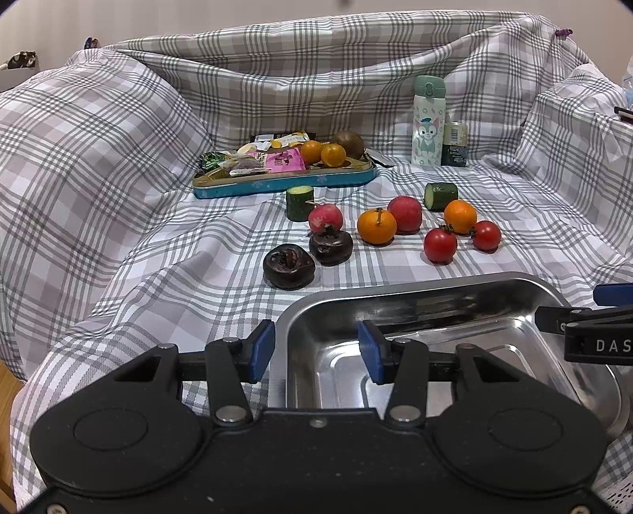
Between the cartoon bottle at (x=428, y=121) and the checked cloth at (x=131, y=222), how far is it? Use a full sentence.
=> The distance of the checked cloth at (x=131, y=222) from the cartoon bottle at (x=428, y=121) is about 21 in.
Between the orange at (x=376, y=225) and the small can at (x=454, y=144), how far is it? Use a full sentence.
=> The distance of the small can at (x=454, y=144) from the orange at (x=376, y=225) is about 14 in.
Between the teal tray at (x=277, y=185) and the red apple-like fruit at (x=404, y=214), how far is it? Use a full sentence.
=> The distance of the red apple-like fruit at (x=404, y=214) from the teal tray at (x=277, y=185) is about 8 in.
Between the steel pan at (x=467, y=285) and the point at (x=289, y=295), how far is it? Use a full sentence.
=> The distance of the point at (x=289, y=295) from the steel pan at (x=467, y=285) is about 6 in.
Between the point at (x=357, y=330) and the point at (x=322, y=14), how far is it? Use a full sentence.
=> The distance of the point at (x=322, y=14) from the point at (x=357, y=330) is about 24 in.
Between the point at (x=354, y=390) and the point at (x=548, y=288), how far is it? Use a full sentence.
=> The distance of the point at (x=548, y=288) from the point at (x=354, y=390) is about 8 in.
